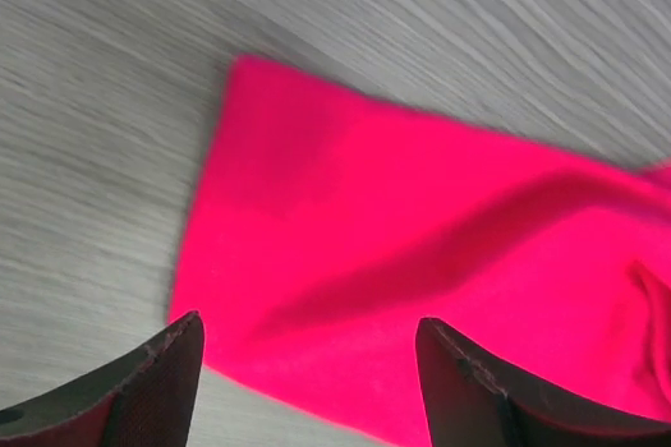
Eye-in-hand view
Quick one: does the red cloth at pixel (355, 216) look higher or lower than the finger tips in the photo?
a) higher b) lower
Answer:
a) higher
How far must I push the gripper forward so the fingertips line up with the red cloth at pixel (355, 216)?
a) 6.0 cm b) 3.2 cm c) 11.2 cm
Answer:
a) 6.0 cm
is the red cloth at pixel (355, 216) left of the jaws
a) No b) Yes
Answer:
a) No
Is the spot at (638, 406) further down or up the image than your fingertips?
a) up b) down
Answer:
b) down
